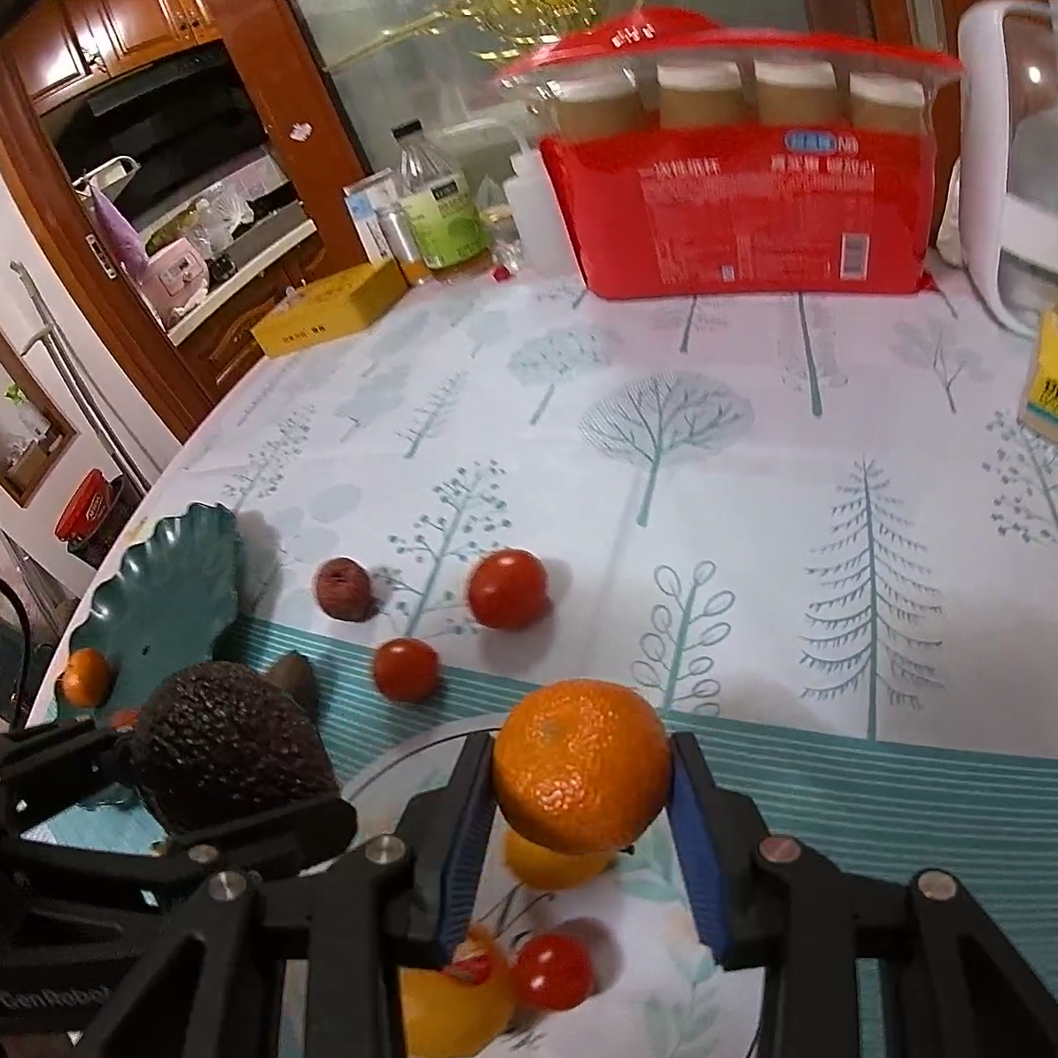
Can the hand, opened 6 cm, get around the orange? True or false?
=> true
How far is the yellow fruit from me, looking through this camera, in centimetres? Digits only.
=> 12.0
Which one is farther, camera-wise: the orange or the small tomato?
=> small tomato
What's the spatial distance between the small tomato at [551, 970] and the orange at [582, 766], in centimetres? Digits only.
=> 9.3
